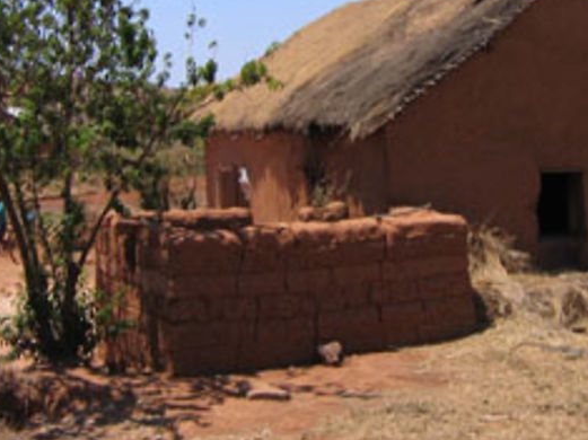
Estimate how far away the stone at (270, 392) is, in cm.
865.6
